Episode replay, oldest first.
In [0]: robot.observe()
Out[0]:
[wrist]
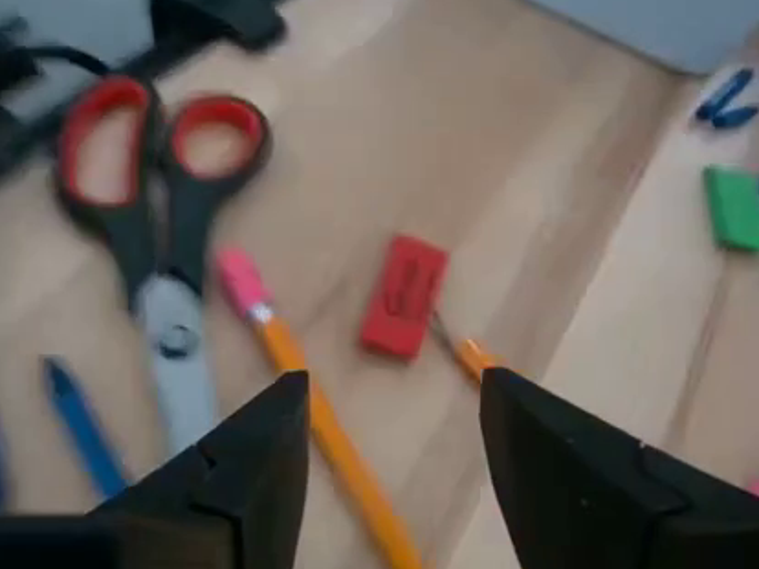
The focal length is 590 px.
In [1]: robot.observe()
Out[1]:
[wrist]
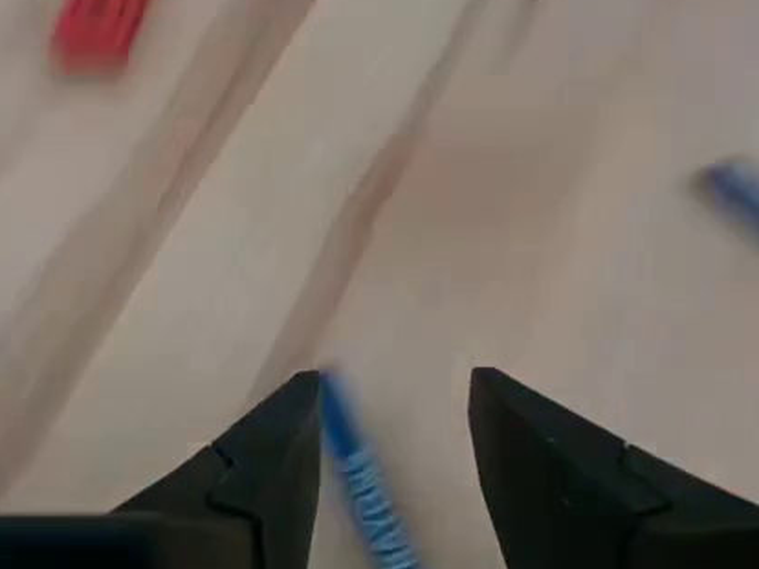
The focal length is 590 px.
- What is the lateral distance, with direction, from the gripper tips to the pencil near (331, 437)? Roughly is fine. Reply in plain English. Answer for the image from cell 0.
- Best guess: 12mm left.
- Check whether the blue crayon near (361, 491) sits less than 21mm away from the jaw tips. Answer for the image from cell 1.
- no
